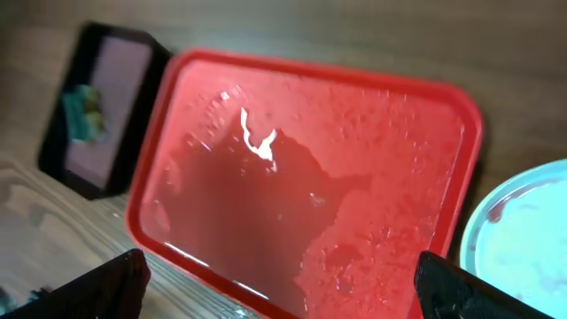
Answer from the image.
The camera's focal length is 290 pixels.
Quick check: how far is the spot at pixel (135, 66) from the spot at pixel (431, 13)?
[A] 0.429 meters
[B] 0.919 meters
A

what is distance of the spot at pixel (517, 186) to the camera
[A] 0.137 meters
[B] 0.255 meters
B

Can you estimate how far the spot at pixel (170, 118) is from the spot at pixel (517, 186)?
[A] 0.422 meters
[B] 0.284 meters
A

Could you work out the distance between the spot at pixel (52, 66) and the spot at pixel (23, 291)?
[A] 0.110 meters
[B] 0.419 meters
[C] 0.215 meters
B

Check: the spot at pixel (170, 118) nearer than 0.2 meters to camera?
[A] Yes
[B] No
B

